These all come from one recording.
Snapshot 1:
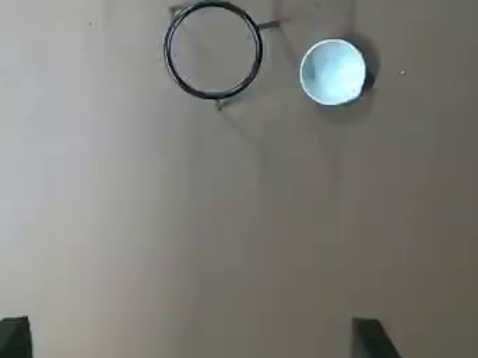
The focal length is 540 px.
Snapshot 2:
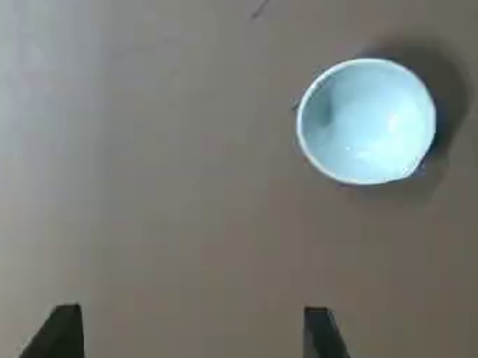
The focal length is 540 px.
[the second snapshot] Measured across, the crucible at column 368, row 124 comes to 6.7 centimeters.
